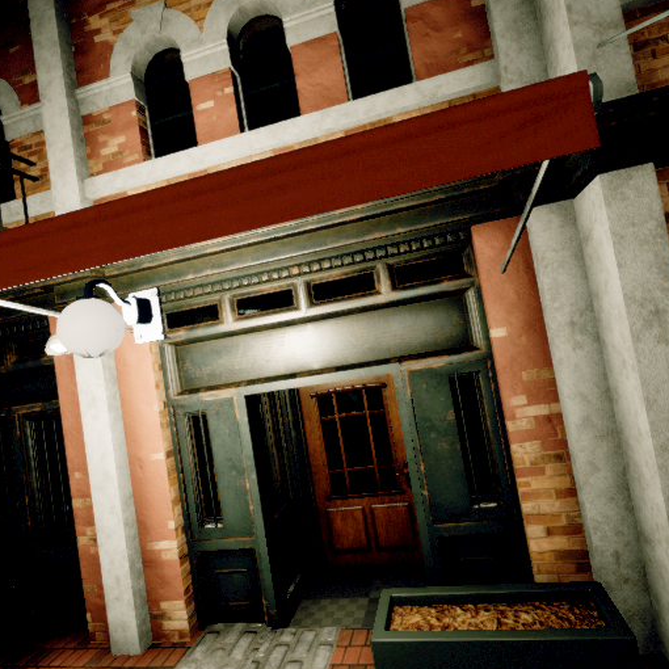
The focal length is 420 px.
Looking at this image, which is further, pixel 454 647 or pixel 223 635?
pixel 223 635

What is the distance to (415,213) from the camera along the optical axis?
3235 mm

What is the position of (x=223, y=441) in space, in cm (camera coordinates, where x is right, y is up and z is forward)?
(-101, -98, 389)

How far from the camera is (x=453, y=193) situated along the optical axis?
305 centimetres

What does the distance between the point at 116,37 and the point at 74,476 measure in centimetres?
418

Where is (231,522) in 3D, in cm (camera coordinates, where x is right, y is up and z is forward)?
(-93, -171, 388)

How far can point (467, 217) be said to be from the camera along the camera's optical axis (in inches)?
124

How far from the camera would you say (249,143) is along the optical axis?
3.54 m

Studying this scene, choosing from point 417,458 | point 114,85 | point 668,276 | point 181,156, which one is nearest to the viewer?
point 668,276

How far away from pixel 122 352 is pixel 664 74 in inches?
180

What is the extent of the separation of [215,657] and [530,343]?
353 centimetres

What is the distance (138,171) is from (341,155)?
3.11m

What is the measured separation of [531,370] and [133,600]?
386 centimetres

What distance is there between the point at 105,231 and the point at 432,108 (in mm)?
2695

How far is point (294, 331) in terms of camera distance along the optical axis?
148 inches

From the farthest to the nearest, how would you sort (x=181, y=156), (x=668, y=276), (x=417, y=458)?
1. (x=181, y=156)
2. (x=417, y=458)
3. (x=668, y=276)

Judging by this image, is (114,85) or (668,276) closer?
(668,276)

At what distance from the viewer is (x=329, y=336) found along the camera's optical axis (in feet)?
12.1

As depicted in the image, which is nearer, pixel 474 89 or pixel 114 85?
pixel 474 89

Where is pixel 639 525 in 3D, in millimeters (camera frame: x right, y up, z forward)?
(2035, -1271, 2776)

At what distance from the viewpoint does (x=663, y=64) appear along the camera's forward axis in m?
2.48

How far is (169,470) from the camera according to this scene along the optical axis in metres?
3.87

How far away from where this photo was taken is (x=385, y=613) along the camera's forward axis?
9.19 ft
